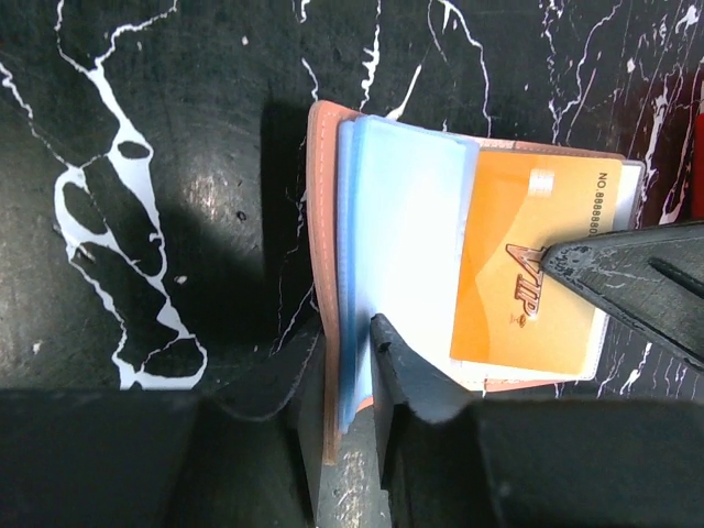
Can you tell how far the gold card located at (526, 275) is from the camera? Measure in centimeters. Just the number. Answer: 16.7
Say which is more distant from the camera: the card holder located at (405, 209) or point (164, 254). Answer: card holder located at (405, 209)
Give the depth of point (279, 503) relative to the camera. Measure in centimeters. Just the number. Answer: 7.0
Which object lies further away from the lens, point (394, 28) or point (202, 48)? Answer: point (394, 28)
Need depth of point (372, 426) from the camera. Measure in centimeters. Just the number. Answer: 17.4
